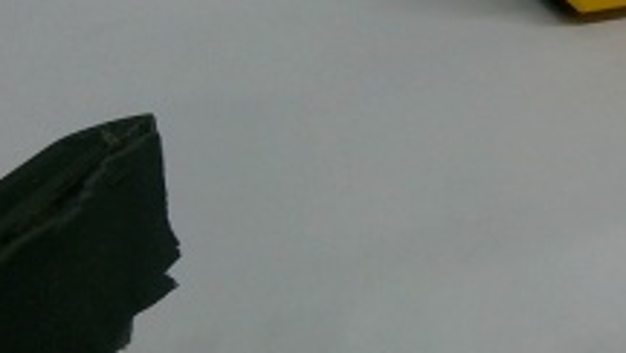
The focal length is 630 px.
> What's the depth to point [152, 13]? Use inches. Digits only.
12.7
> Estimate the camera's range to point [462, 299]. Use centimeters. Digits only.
17.9
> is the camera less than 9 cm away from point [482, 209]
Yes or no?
no
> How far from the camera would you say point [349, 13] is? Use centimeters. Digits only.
30.9
